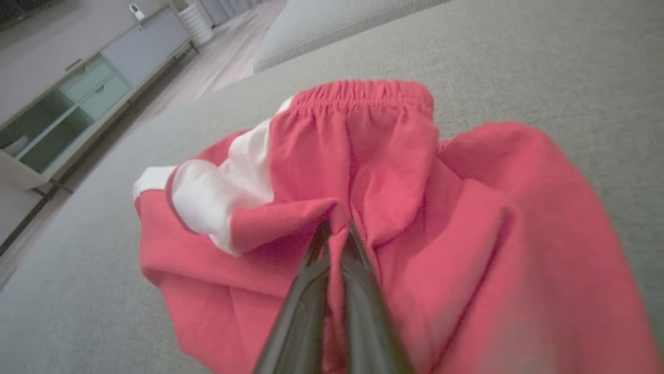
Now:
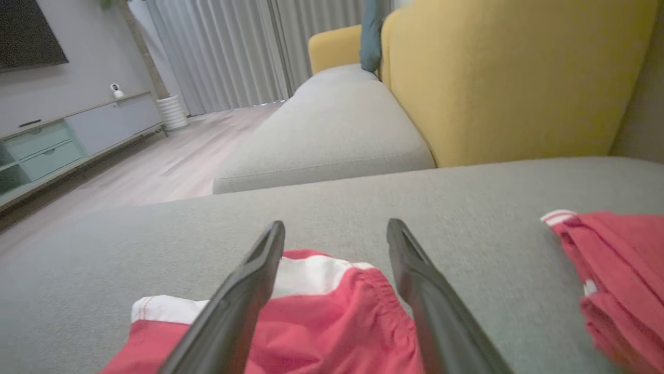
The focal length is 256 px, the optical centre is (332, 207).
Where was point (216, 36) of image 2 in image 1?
out of view
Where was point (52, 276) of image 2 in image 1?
[127, 167]
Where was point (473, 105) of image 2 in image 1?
out of view
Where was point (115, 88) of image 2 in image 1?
[134, 9]
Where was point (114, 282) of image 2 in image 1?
[181, 156]
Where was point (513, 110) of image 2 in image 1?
out of view
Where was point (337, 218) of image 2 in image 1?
[412, 42]
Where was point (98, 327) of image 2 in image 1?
hidden
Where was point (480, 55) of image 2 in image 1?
out of view
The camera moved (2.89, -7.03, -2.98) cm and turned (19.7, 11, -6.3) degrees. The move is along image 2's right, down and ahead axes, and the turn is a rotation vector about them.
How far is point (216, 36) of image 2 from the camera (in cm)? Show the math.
Match in image 1: out of view, so can't triangulate
Estimated depth ≈ 324.4 cm
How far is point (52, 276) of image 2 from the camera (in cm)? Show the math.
Match in image 1: (127, 167)
Lens distortion: too large to triangulate
Estimated depth ≈ 32.1 cm
